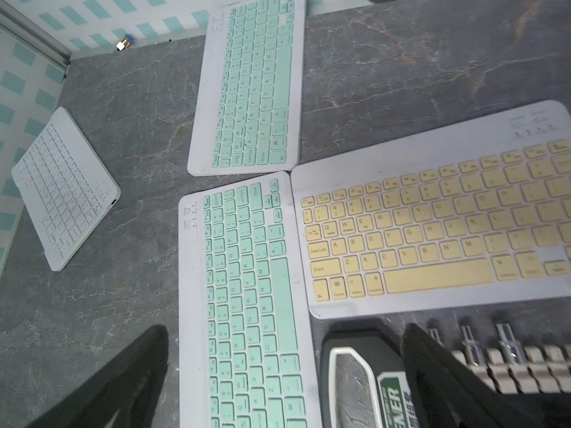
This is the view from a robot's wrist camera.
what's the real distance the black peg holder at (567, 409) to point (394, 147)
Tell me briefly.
The distance is about 21.8 centimeters.
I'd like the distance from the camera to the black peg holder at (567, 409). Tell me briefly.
Somewhere near 16.7 centimeters.
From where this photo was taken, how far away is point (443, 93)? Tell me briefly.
Its depth is about 24.5 centimeters.
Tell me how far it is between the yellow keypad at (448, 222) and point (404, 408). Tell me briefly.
approx 14.9 centimeters
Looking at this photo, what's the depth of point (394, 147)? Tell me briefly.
Approximately 24.4 centimeters.
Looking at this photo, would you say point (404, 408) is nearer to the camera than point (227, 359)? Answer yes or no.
Yes
